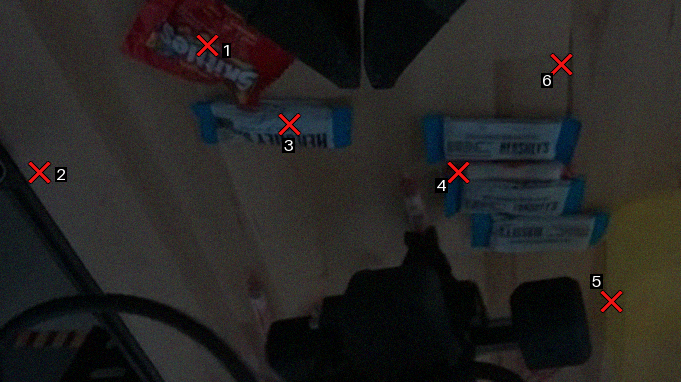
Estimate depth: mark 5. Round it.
39 cm
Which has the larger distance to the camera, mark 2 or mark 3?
mark 2
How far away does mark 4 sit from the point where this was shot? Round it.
35 cm
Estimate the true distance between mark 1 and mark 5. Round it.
34 cm
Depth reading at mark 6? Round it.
30 cm
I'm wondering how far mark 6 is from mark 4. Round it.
9 cm
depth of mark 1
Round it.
30 cm
